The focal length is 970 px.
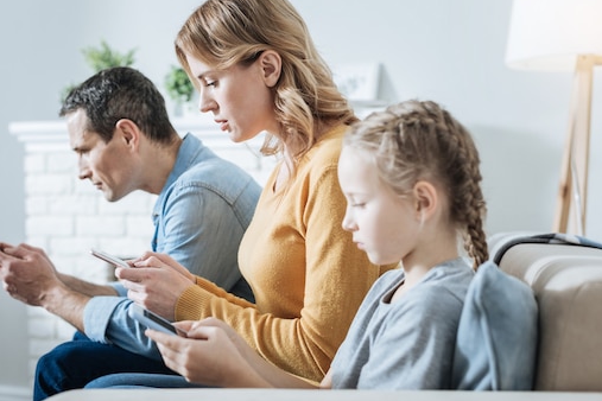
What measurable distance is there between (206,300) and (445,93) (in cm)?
199

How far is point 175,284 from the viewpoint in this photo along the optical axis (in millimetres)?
1680

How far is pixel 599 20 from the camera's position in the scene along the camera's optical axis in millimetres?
2799

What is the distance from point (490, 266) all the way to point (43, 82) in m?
3.33

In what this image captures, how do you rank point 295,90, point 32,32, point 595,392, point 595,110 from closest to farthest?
point 595,392, point 295,90, point 595,110, point 32,32

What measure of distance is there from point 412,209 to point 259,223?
1.87 feet

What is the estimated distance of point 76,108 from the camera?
2.29 m

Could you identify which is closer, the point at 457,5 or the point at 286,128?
the point at 286,128

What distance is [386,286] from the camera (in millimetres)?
1399

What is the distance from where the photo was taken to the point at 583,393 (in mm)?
1109

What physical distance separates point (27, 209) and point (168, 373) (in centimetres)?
209

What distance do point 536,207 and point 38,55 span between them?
218 cm

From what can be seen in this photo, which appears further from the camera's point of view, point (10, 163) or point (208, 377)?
point (10, 163)

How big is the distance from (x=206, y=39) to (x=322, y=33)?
1.90m

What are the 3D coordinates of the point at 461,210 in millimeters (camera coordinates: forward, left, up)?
(1291, -213, -13)

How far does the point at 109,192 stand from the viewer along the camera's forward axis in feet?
7.62

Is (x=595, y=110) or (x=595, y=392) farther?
(x=595, y=110)

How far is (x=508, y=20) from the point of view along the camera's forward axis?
343cm

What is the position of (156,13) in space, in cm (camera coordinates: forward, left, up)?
(393, 58, 75)

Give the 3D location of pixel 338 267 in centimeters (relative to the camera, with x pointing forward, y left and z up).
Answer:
(152, -6, -10)

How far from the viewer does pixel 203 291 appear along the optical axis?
169 centimetres

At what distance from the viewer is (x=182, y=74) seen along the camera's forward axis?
3.58 m

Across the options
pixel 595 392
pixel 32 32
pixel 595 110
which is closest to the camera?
pixel 595 392
